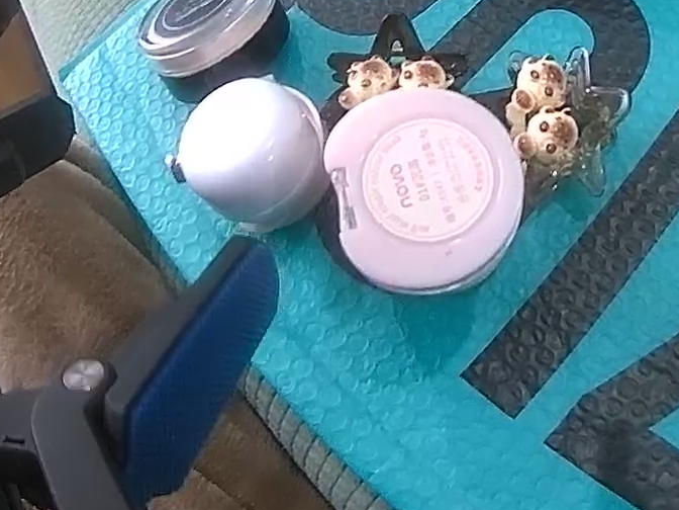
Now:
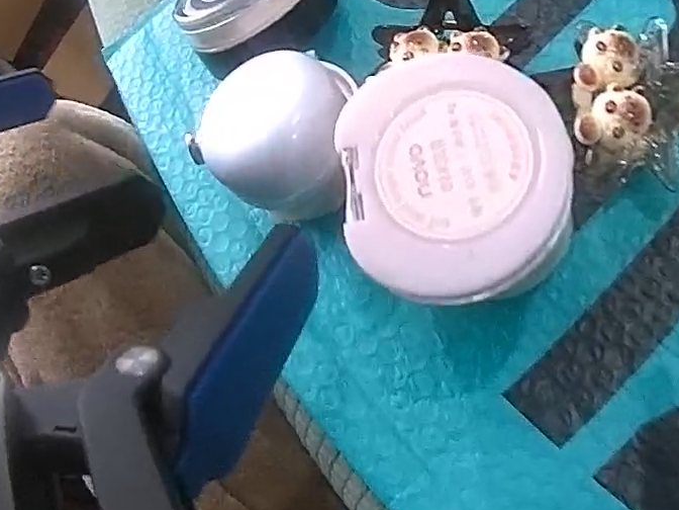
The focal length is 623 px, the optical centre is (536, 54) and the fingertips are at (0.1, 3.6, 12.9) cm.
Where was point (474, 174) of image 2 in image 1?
[446, 188]
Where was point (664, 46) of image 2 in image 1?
[586, 71]
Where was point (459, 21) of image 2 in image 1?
[405, 50]
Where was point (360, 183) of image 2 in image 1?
[350, 198]
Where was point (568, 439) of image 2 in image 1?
[520, 411]
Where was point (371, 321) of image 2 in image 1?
[338, 318]
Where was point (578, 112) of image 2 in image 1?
[514, 131]
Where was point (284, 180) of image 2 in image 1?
[261, 197]
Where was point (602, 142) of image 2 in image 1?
[537, 156]
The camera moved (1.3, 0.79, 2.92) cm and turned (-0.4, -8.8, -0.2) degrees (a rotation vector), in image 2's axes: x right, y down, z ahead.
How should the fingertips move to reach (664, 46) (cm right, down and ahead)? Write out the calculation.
Same point in image 1: (586, 71)
Lens distortion: too large to triangulate
Estimated depth ≈ 19.8 cm
Right of the camera = (x − centre x) × depth / focal length = (664 − 536) × 19.8 / 623 = 4.1 cm
Down from the camera = (y − centre y) × depth / focal length = (46 − 54) × 19.8 / 623 = -0.3 cm
Offset = (right, down, depth) − fingertips = (4.1, -0.3, 19.8) − (0.1, 3.6, 12.9) = (4.0, -3.9, 6.9) cm
Would closing now pinch that exact spot? no
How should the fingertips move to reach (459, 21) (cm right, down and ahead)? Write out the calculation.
Same point in image 1: (405, 50)
Lens distortion: small
Corrected for the turn = (405, 50) rotated by (0.4, 8.8, 0.2) degrees = (503, 45)
Disparity in x = 503 − 459 = 44 px
Pixels from centre = 503 − 536 = -33 px
Depth = (focal length × move right − pixels from centre × move ahead) / disparity = (623 × 1.3 − (-33) × 2.92) / 44 = (809.9 − (-96.36)) / 44 = 906.26 / 44 = 20.6 cm
Right of the camera = (x − centre x) × depth / focal length = (459 − 536) × 20.6 / 623 = -2.5 cm
Down from the camera = (y − centre y) × depth / focal length = (21 − 54) × 20.6 / 623 = -1.1 cm
Offset = (right, down, depth) − fingertips = (-2.5, -1.1, 20.6) − (0.1, 3.6, 12.9) = (-2.6, -4.7, 7.7) cm
Would closing now pinch that exact spot? no
